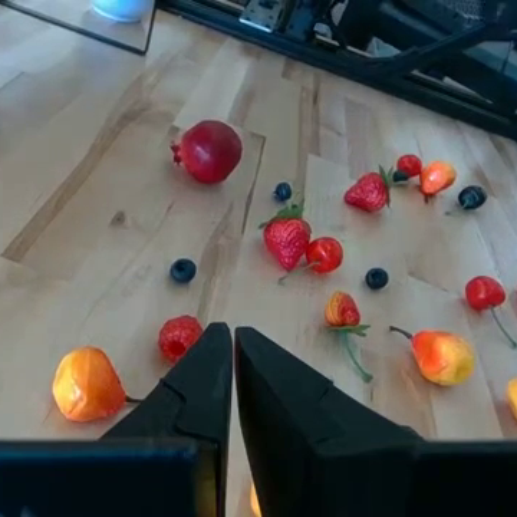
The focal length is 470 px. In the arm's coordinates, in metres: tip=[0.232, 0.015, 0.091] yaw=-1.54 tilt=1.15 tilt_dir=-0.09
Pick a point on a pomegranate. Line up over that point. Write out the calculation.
Pomegranate: at (207, 151)
Where the gripper would land: (139, 516)
Offset right in the image ≈ 0.029 m
Offset up in the image ≈ 0.252 m
Image right, in the arm's axes = (cos(yaw), sin(yaw)) = (cos(-1.54), sin(-1.54)) = (0.031, -1.000)
Image up, in the arm's axes = (-sin(yaw), cos(yaw)) = (1.000, 0.031)
Move = offset right · image right + offset up · image up = 0.029 · (0.031, -1.000) + 0.252 · (1.000, 0.031) = (0.253, -0.021) m
Target = tip + move = (0.232, 0.015) + (0.253, -0.021) = (0.485, -0.006) m
Distance to move = √(0.253² + (-0.021)²) = 0.254 m
Already lined up (within 0.02 m)? 0.254 ≥ 0.02, so no
